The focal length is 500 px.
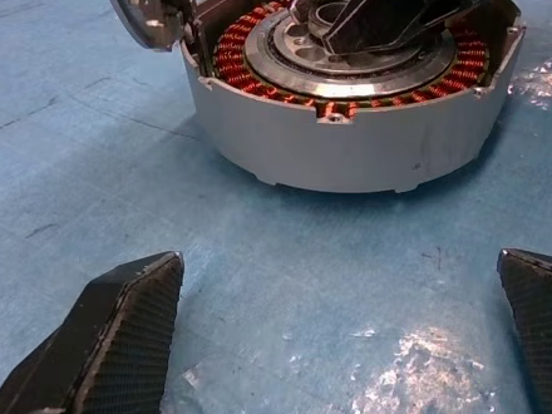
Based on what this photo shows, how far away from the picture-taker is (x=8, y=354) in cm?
10.4

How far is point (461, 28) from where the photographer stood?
14.1 centimetres

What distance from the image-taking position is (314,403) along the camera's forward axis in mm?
91

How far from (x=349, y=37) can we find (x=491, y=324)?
7.8cm

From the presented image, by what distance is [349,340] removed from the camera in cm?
10.1

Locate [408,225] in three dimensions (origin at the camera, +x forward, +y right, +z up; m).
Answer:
(0.124, 0.034, -0.005)

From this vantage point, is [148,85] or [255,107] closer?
[255,107]

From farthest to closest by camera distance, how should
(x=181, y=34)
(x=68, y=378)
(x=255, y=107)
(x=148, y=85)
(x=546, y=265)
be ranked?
(x=148, y=85)
(x=181, y=34)
(x=255, y=107)
(x=546, y=265)
(x=68, y=378)

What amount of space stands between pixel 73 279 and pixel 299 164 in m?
0.060

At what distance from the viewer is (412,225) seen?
0.405 ft

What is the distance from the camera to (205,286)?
0.376ft

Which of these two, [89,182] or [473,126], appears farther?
[89,182]

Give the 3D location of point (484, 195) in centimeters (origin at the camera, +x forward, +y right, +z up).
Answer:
(12.8, 5.5, 0.3)

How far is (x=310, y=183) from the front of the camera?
12.1cm

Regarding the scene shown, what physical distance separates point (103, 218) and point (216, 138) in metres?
0.037

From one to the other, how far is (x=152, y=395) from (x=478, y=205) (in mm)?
90

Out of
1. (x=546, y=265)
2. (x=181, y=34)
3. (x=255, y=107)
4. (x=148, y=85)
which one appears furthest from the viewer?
(x=148, y=85)

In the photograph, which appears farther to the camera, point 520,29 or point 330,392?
point 520,29

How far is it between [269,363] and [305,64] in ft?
0.246

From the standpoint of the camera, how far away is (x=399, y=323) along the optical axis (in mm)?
103

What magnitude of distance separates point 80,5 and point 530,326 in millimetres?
235

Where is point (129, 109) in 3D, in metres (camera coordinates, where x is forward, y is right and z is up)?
(0.171, -0.049, 0.033)

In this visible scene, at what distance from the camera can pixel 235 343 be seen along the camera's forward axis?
0.103 m
